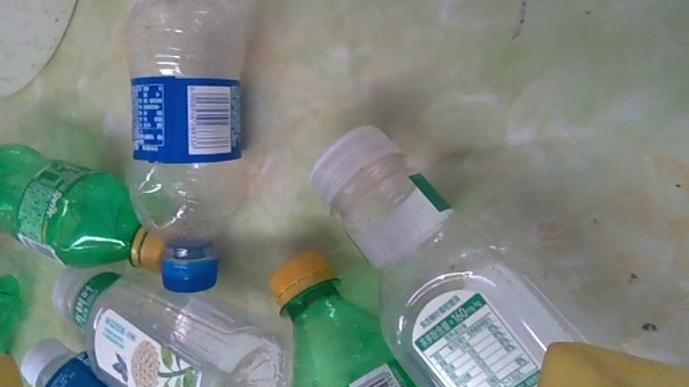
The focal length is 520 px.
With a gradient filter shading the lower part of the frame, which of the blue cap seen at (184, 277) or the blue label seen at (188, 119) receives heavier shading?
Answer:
the blue cap
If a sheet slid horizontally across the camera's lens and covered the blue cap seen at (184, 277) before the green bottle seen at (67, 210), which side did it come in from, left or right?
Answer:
right
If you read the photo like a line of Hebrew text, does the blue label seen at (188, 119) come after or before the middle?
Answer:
after
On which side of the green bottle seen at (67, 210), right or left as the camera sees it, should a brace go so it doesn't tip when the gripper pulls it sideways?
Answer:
right
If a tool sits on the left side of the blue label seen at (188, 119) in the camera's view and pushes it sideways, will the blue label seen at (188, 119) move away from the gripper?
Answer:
no
